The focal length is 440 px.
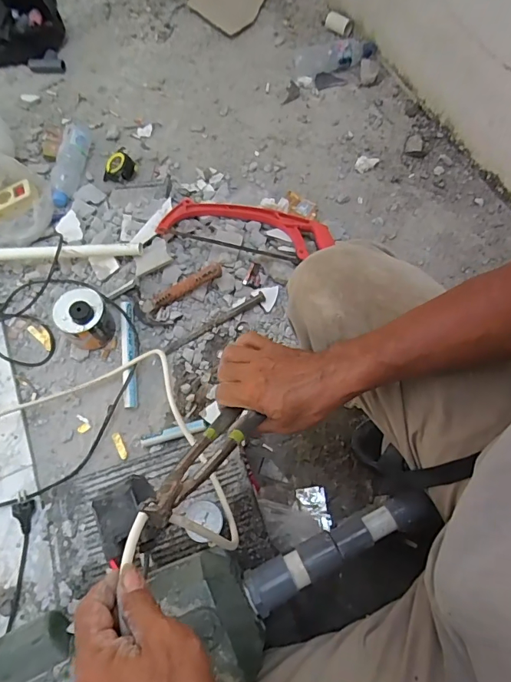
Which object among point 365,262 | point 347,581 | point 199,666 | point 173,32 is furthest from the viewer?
point 173,32

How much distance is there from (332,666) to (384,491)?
211mm

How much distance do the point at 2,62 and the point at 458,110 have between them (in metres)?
1.262

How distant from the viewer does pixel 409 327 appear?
0.430 m

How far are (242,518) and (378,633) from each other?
25.7 centimetres

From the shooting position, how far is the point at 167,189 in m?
1.032

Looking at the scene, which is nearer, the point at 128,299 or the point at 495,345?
the point at 495,345

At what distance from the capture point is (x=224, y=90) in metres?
1.224

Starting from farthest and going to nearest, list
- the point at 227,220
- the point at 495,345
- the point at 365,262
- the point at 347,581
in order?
the point at 227,220 → the point at 347,581 → the point at 365,262 → the point at 495,345

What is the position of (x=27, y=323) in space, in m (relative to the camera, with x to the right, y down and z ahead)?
(-0.488, -0.037, 0.939)

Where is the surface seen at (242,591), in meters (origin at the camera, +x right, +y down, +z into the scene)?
(-0.015, 0.295, 0.517)

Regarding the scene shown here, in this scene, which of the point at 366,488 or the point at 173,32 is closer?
the point at 366,488

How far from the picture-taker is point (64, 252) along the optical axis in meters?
0.938

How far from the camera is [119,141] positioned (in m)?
1.168

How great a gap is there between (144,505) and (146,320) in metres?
0.586

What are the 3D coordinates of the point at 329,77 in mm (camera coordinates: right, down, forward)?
(200, -708, 1185)

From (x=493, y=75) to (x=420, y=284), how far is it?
697 millimetres

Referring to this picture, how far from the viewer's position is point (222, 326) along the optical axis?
2.980 ft

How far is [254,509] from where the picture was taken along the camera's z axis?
2.268 ft

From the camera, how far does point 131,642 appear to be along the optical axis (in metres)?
0.294

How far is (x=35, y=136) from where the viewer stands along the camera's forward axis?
46.66 inches

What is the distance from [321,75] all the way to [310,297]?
95.0cm

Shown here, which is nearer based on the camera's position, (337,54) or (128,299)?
(128,299)
